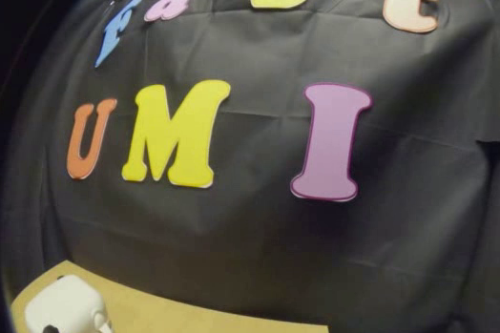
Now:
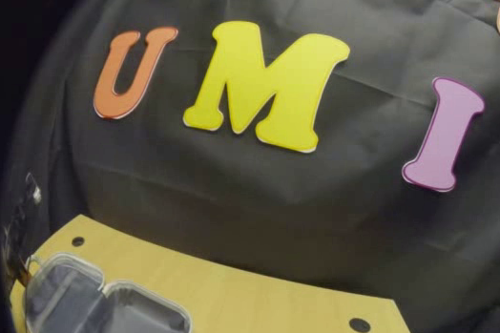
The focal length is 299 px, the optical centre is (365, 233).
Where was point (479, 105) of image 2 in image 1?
[364, 100]
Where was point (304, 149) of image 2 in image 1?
[204, 184]
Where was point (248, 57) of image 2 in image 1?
[158, 114]
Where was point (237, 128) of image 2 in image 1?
[155, 176]
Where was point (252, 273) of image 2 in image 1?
[188, 304]
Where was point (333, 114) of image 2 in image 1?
[225, 148]
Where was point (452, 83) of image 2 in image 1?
[328, 86]
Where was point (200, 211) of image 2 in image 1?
[139, 251]
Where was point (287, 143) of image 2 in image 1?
[191, 182]
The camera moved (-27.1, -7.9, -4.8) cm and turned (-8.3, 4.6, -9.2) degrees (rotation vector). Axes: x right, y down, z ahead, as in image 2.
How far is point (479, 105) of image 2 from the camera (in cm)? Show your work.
Match in image 1: (364, 100)
Lens distortion: too large to triangulate
Depth ≈ 66.2 cm
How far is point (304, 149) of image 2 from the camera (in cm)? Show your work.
Match in image 1: (204, 184)
Lens distortion: too large to triangulate
Depth ≈ 63.8 cm
